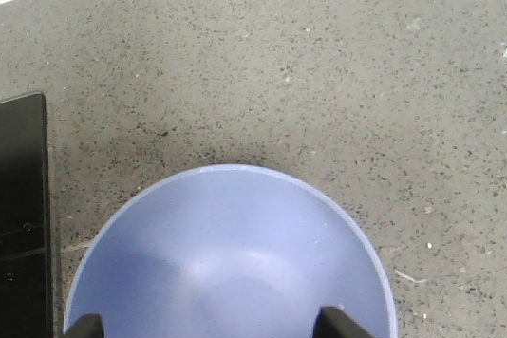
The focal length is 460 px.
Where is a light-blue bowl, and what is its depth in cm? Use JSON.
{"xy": [209, 277], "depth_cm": 28.2}
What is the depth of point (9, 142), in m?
0.354
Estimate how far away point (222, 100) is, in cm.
33.1
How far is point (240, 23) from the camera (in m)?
0.352
